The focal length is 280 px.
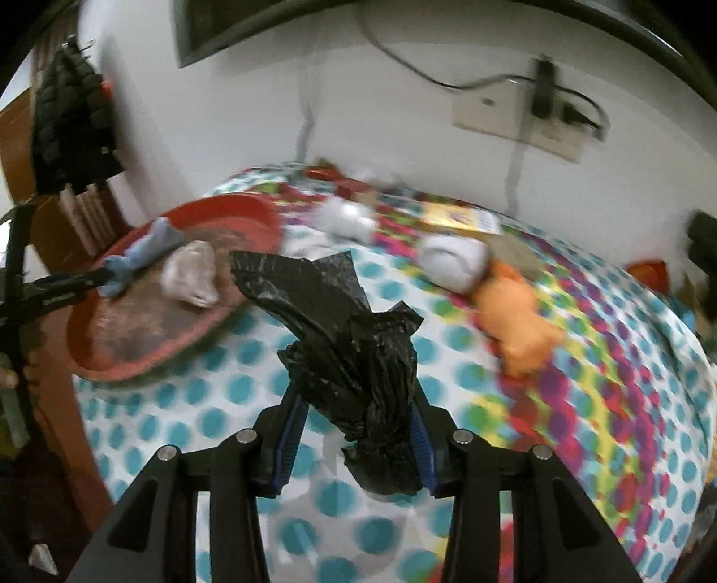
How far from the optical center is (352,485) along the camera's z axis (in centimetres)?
13.9

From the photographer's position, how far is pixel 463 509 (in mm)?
48

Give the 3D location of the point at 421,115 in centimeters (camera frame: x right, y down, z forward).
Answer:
(9.4, -26.8, 30.2)

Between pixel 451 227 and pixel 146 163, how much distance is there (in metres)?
1.341

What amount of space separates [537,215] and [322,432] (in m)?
0.373

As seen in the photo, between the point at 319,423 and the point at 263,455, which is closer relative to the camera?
the point at 263,455

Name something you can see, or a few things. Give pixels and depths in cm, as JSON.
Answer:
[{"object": "white sock ball", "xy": [453, 260], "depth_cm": 21.4}, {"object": "orange toy", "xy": [516, 314], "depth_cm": 16.6}, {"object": "polka-dot tablecloth", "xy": [448, 350], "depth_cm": 19.9}, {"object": "black plastic bag", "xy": [354, 359], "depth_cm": 10.2}, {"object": "yellow box", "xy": [462, 220], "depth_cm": 27.1}]

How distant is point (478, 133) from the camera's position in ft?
0.913

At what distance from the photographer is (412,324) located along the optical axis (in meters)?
0.116

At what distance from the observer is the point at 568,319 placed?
8.08 inches

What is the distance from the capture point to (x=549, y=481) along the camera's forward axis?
1.95 inches

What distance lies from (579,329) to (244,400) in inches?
11.71

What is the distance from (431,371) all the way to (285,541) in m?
0.151

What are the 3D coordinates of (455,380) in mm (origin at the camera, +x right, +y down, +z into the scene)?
(72, 50, 181)

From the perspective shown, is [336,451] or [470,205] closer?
[336,451]

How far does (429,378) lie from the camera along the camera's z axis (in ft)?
0.607

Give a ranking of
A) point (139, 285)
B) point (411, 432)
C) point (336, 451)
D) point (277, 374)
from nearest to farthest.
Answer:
1. point (411, 432)
2. point (336, 451)
3. point (277, 374)
4. point (139, 285)

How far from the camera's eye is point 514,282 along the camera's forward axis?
173 millimetres
